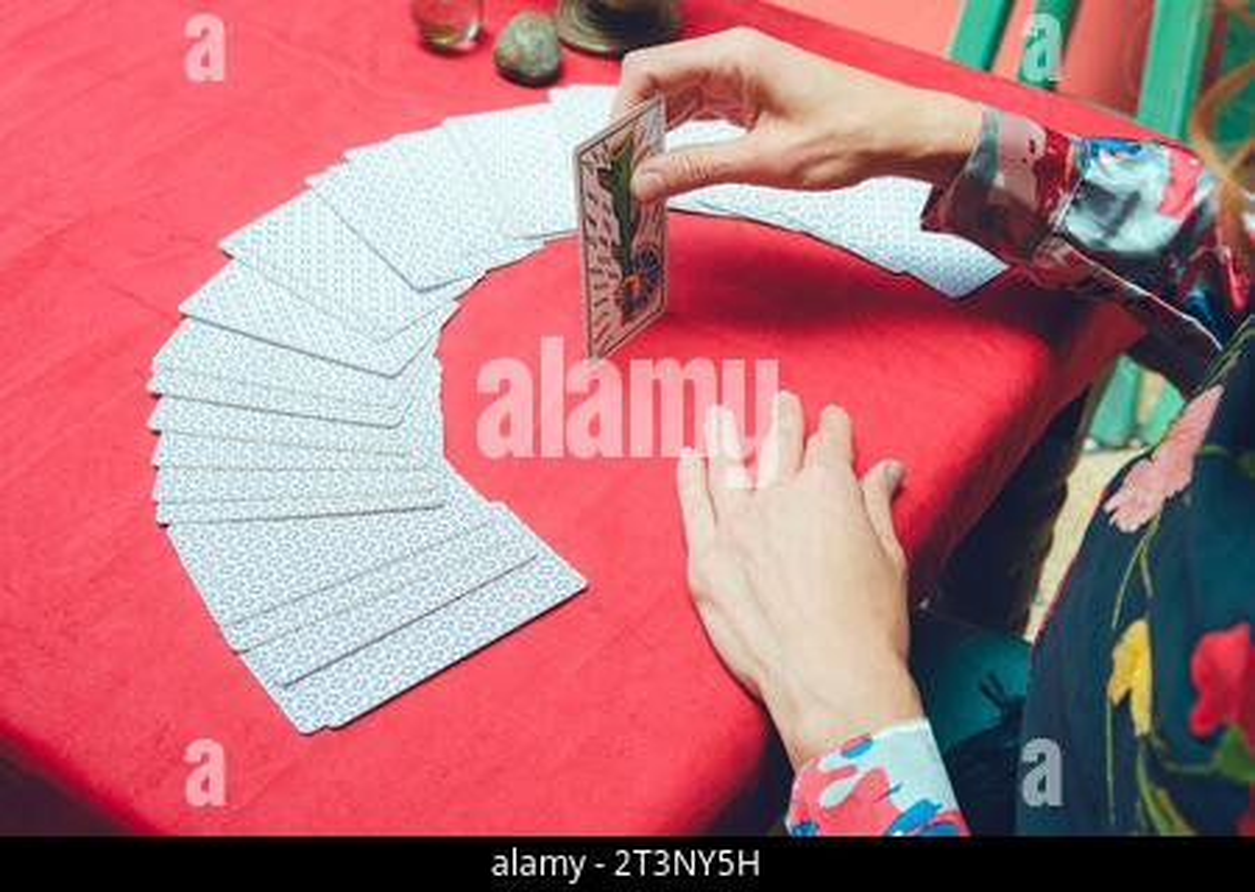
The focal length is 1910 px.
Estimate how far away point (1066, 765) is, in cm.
74.7
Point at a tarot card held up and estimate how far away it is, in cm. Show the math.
Position in the image: (620, 229)
Endpoints: (612, 352), (628, 112)
Size in pixels = √((628 - 612)² + (352 - 112)²) = 241 px
True size ≈ 11.2 cm
Distance from the camera = focal length · true size / size in pixels = 1910 · 11.2 / 241 = 88.8 cm
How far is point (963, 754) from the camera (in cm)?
90.6
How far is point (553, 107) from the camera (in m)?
1.05
